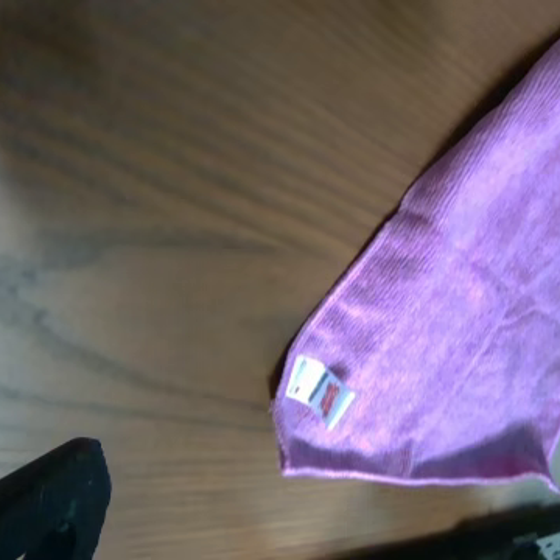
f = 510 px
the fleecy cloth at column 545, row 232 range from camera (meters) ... 0.31
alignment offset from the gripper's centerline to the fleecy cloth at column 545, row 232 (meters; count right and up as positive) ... [0.13, -0.04]
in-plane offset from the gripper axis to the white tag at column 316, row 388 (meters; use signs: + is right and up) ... [-0.01, -0.09]
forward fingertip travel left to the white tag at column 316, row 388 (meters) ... 0.13
